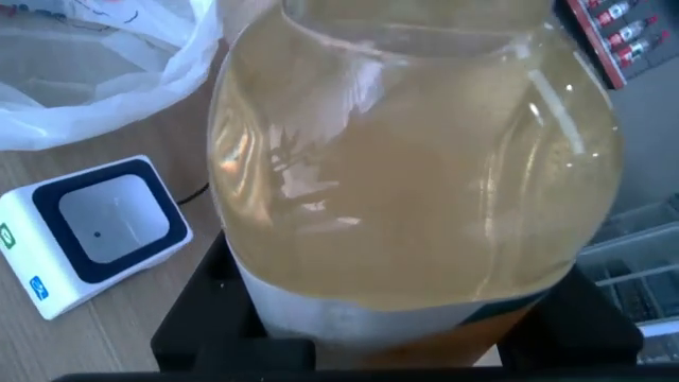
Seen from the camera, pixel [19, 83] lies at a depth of 0.334 metres.
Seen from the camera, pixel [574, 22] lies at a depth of 1.561 metres.
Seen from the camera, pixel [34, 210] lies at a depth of 0.262 metres.
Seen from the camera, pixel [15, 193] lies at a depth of 0.257 metres.
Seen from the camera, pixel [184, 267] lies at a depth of 0.358 metres.
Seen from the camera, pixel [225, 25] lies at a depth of 0.503 metres.
